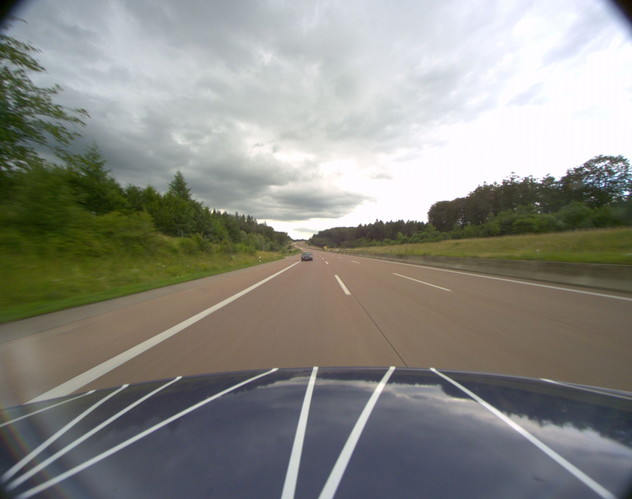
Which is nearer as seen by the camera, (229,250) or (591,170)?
(229,250)

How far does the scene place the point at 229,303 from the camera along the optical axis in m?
7.42

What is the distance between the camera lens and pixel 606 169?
2842 inches

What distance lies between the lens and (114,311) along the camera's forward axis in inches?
271

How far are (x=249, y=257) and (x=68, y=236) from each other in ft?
83.5

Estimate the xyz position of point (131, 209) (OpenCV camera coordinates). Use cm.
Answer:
(-2638, -574, 3262)

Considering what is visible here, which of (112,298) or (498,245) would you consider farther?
(498,245)

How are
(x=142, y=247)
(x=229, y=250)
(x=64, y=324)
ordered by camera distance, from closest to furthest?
(x=64, y=324) → (x=142, y=247) → (x=229, y=250)

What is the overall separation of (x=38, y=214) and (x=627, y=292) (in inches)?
904

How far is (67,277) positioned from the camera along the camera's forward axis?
10479mm

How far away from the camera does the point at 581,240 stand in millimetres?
29923

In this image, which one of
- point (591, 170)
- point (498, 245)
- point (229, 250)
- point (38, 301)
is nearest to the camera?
point (38, 301)

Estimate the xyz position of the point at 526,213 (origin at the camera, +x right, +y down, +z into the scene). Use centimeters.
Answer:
(6888, -1171, 7441)

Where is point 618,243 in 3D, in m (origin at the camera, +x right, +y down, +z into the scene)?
(34.45, -0.69, 25.82)

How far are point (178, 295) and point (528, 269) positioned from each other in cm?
1504

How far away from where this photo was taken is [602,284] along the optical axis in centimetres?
733

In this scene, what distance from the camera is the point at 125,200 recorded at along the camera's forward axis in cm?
2845

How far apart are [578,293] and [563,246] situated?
112 ft

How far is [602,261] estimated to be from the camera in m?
8.33

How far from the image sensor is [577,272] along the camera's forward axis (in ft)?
26.6

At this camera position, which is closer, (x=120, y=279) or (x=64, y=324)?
(x=64, y=324)

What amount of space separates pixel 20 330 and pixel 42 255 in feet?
25.8

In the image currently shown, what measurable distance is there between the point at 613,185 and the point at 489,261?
345ft
